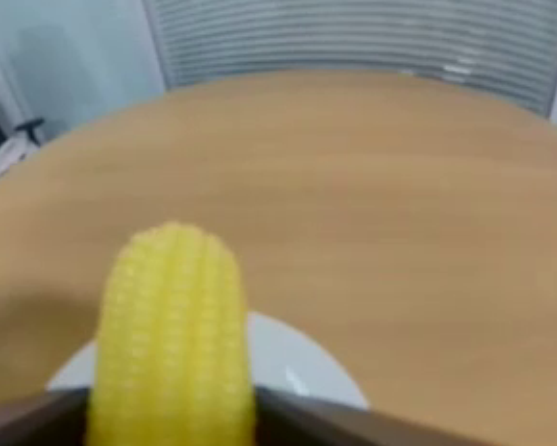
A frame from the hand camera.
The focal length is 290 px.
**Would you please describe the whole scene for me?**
A yellow corn cob is in the foreground between the dark jaws of a gripper, with a white plate behind it on a light brown tabletop with a curved edge. Beyond the tabletop there is a grey ribbed surface and a pale blue-grey area, and a small black and white object is partly visible at the left edge. The image is rather blurry.

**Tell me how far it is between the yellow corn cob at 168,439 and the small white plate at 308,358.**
approximately 2.9 in

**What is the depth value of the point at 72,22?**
approximately 31.3 in

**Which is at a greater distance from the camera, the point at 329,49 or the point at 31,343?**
the point at 329,49

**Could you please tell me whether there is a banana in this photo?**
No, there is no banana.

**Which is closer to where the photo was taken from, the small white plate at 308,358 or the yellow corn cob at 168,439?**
the yellow corn cob

